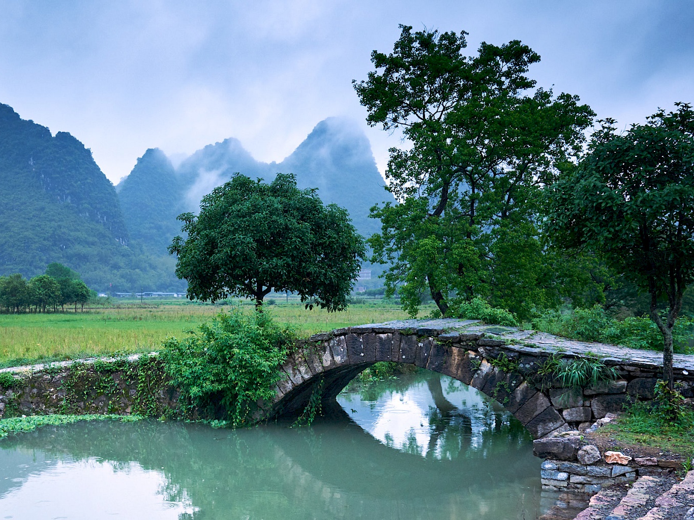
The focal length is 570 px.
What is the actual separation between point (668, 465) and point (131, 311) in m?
50.0

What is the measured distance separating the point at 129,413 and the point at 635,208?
10747 millimetres

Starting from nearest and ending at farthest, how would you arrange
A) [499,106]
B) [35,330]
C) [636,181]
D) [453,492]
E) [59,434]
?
[636,181] < [453,492] < [59,434] < [499,106] < [35,330]

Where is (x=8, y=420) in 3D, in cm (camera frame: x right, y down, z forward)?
(-743, 357, 1130)

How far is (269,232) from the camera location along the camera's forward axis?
15323 mm

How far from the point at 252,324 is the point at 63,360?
287 inches

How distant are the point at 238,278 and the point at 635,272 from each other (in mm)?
10285

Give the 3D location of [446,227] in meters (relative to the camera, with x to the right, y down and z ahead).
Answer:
(2.62, -0.90, 16.71)

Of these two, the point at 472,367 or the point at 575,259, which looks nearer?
the point at 472,367

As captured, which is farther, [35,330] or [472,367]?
[35,330]

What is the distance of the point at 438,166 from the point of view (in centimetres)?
1724

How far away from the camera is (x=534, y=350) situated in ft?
31.9

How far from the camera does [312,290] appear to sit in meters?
16.6

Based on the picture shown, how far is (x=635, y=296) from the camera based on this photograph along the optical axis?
3084 centimetres

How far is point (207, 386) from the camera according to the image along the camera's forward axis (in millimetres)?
11624

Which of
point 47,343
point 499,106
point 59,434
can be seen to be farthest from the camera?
point 47,343

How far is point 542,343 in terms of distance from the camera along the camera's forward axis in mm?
10519

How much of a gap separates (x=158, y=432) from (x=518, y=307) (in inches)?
413

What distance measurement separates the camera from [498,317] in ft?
44.0

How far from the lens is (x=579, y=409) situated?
365 inches

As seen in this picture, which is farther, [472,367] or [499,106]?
[499,106]

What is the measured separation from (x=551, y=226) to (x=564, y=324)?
4817mm

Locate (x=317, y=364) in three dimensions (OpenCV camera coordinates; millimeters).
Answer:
(-669, 2175, 11855)
